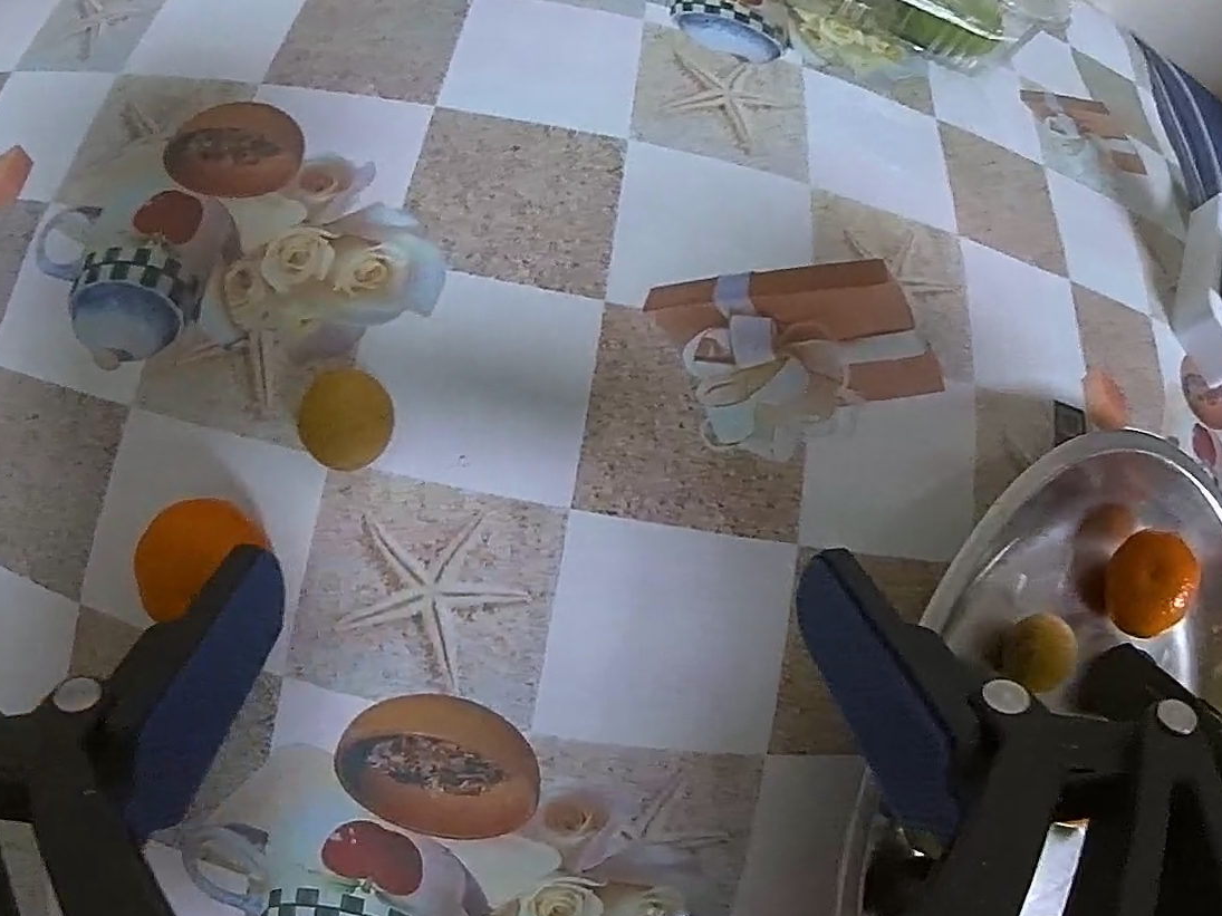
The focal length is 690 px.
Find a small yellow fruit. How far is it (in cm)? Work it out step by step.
Pixel: (346, 416)
Endpoints: (303, 391), (388, 447)
Span in pixels = √((388 − 303)² + (447 − 391)²) = 102 px
Real span ≈ 2.6 cm
Depth = focal length × real span / span in pixels = 690 × 2.6 / 102 = 17.6 cm
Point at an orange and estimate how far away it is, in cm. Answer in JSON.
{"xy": [193, 559], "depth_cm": 14.1}
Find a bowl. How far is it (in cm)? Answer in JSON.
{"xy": [1025, 553], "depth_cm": 18.1}
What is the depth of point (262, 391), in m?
0.19
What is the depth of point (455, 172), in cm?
21.5
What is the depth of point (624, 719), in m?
0.16
